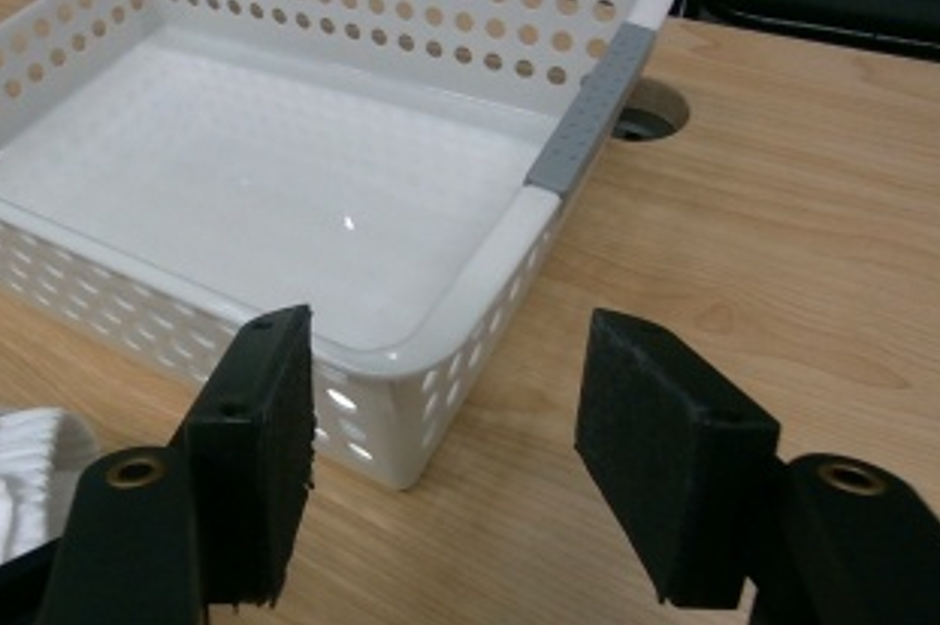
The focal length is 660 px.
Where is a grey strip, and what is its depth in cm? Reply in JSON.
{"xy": [581, 131], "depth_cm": 16.9}
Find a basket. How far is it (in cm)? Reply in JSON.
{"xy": [222, 143], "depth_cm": 31.0}
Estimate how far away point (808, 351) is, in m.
0.218
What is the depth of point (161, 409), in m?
0.226
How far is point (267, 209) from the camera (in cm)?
28.0
